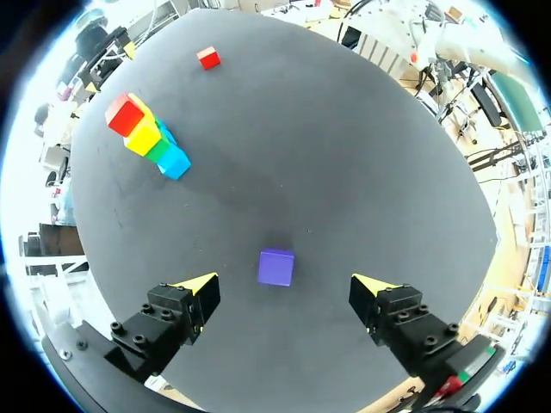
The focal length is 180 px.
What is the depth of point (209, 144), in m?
0.21
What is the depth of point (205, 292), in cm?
8.6
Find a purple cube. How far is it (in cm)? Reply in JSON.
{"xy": [276, 261], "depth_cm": 15.9}
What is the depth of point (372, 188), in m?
0.19
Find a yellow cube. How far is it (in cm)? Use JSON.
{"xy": [144, 137], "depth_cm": 12.6}
